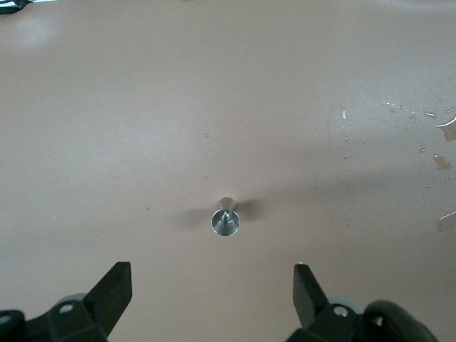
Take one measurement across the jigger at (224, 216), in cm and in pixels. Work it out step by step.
Actual span ~ 4.5 cm
Edges: (212, 216), (239, 216)
Span in pixels = 239 - 212 = 27 px
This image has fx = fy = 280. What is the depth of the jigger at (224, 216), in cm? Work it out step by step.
Distance from the camera = focal length * actual span / span in pixels = 280 * 4.5 / 27 = 46.7 cm
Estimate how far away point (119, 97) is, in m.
0.558
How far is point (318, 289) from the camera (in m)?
0.122
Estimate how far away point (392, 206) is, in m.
0.572
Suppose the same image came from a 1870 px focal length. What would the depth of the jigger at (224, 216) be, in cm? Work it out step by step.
Distance from the camera = focal length * actual span / span in pixels = 1870 * 4.5 / 27 = 311.7 cm
